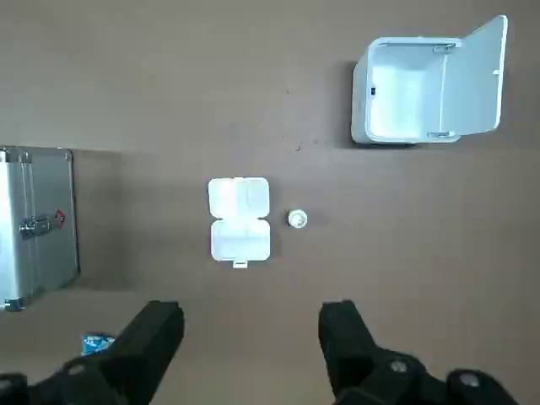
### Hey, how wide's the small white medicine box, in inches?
Somewhere near 3.9 inches.

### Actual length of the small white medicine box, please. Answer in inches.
It's about 6.4 inches long.

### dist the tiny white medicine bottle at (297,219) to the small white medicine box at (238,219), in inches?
I get 4.4 inches.

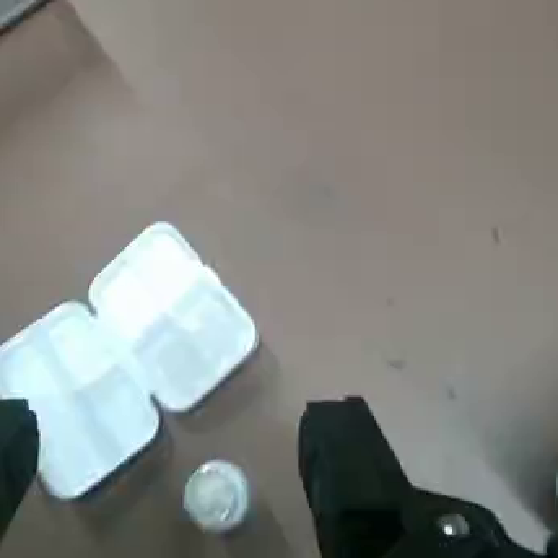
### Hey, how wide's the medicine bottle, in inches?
Somewhere near 1.3 inches.

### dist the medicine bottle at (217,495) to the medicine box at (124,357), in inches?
I get 4.4 inches.

